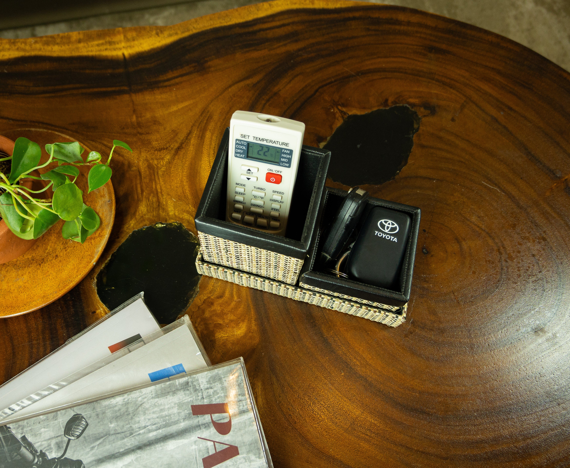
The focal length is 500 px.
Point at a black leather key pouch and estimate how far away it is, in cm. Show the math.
Pixel: (380, 248)
Endpoints: (368, 284), (393, 210)
Apparent size = √((393 - 368)² + (284 - 210)²) = 78 px
True size ≈ 6.7 cm
Depth = focal length · true size / apparent size = 500 · 6.7 / 78 = 42.9 cm
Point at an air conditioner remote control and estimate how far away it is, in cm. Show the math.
Pixel: (261, 170)
Endpoints: (259, 229), (265, 114)
Apparent size = √((265 - 259)² + (229 - 114)²) = 115 px
True size ≈ 9.9 cm
Depth = focal length · true size / apparent size = 500 · 9.9 / 115 = 43.0 cm
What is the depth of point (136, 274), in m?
0.491
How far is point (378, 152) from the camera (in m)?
0.533
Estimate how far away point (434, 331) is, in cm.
47.8
